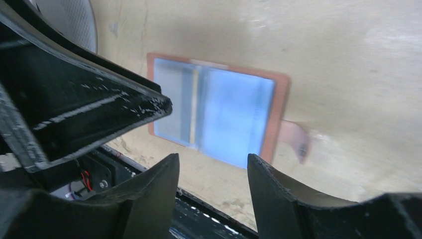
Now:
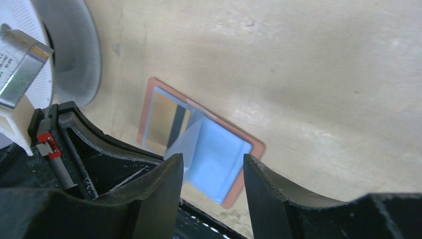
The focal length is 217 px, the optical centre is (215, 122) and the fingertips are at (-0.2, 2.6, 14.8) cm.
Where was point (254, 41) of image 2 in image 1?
[266, 18]
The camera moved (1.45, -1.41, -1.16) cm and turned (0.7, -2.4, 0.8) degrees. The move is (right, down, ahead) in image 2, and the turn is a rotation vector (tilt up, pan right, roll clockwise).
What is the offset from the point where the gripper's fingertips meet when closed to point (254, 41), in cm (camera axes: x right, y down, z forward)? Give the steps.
Same point in image 1: (266, 18)
Lens distortion: small
With the camera's turn undone = (266, 18) rotated by (-0.7, 2.4, -0.8) degrees = (274, 19)
Shift in y = 19 - 41 = -22 px
Pixels from centre = 19 - 122 = -103 px
Depth = (focal length * move down - pixels from centre * move ahead) / shift = (217 * (-1.41) - (-103) * (-1.16)) / (-22) = (-305.97 - 119.48) / (-22) = -425.45 / (-22) = 19.3 cm
Right of the camera = (x - centre x) * depth / focal length = (254 - 215) * 19.3 / 217 = 3.5 cm
Down from the camera = (y - centre y) * depth / focal length = (41 - 122) * 19.3 / 217 = -7.2 cm
From the fingertips = (right, down, depth) - fingertips = (3.5, -7.2, 19.3) - (-0.2, 2.6, 14.8) = (3.7, -9.8, 4.5) cm
Between the fingers? no
